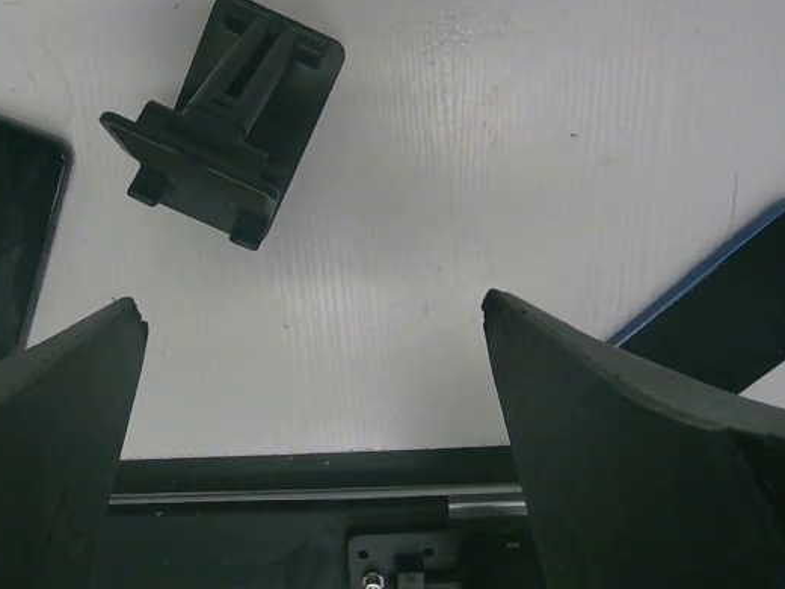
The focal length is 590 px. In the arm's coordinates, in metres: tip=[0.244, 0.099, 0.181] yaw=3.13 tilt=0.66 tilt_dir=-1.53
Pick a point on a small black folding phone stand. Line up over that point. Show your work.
Small black folding phone stand: at (218, 157)
Spot straight below the gripper: (330, 196)
Offset right in the image ≈ -0.037 m
Offset up in the image ≈ 0.031 m
Image right, in the arm's axes = (cos(yaw), sin(yaw)) = (cos(3.13), sin(3.13)) = (-1.000, 0.012)
Image up, in the arm's axes = (-sin(yaw), cos(yaw)) = (-0.012, -1.000)
Move = offset right * image right + offset up * image up = -0.037 * (-1.000, 0.012) + 0.031 * (-0.012, -1.000) = (0.037, -0.031) m
New position = tip + move = (0.244, 0.099) + (0.037, -0.031) = (0.281, 0.068) m
Distance to move = sqrt(0.037^2 + (-0.031)^2) = 0.048 m
Lined up already (within 0.02 m)? 0.048 >= 0.02, so no
